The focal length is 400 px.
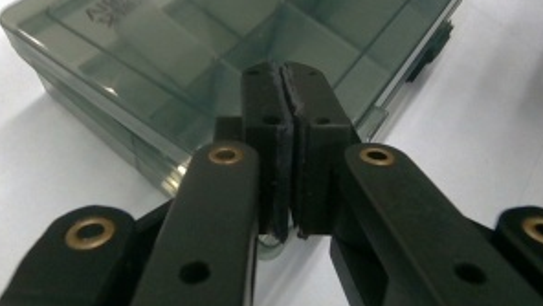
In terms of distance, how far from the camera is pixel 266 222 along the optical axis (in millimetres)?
95

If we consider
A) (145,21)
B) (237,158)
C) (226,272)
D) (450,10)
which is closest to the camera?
(226,272)

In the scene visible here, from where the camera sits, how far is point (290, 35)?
18.8 cm

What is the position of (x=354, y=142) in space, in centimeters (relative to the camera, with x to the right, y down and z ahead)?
(1.9, -0.3, 9.3)

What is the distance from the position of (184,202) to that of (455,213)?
0.045 meters

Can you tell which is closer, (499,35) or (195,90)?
(195,90)

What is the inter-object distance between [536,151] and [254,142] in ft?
0.724

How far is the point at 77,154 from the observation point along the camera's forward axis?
0.175 meters

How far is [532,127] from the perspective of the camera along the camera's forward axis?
0.250 metres

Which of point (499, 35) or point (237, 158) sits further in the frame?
point (499, 35)

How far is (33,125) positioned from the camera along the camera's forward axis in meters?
0.176

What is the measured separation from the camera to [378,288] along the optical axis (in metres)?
0.076

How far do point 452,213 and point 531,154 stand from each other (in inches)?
8.30

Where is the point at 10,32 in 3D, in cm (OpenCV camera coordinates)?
(-10.2, -4.7, 14.7)

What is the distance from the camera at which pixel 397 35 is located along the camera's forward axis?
0.194 meters

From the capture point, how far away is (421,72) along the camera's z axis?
24.7cm

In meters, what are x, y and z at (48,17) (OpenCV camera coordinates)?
(-0.091, -0.055, 0.154)

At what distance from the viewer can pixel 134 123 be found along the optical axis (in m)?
0.145

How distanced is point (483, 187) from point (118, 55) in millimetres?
195

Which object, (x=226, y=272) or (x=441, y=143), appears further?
(x=441, y=143)

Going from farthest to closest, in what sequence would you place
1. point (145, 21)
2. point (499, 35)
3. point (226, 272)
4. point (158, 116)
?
1. point (499, 35)
2. point (145, 21)
3. point (158, 116)
4. point (226, 272)

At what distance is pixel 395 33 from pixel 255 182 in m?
0.149
